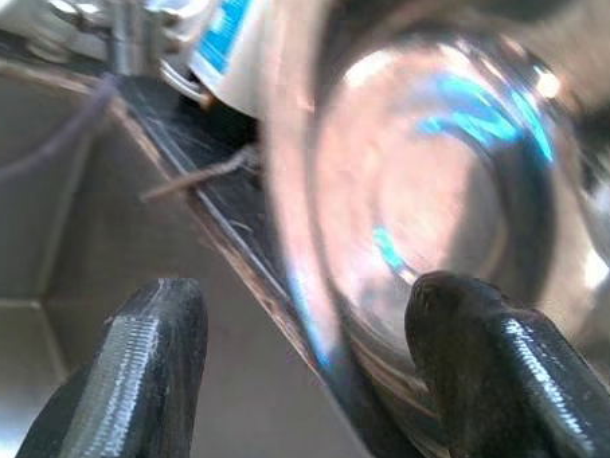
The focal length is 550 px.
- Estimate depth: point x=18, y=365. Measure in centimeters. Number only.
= 44.1
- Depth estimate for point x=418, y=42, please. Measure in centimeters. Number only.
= 14.8
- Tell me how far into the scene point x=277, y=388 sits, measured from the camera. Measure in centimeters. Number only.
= 26.2
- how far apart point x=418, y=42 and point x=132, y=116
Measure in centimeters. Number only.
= 30.2
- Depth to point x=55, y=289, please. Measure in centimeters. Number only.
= 47.3
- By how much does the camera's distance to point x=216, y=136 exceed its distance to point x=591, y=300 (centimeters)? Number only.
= 26.4
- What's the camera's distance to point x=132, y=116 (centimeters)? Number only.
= 40.1
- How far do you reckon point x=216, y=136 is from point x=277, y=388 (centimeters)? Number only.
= 24.0
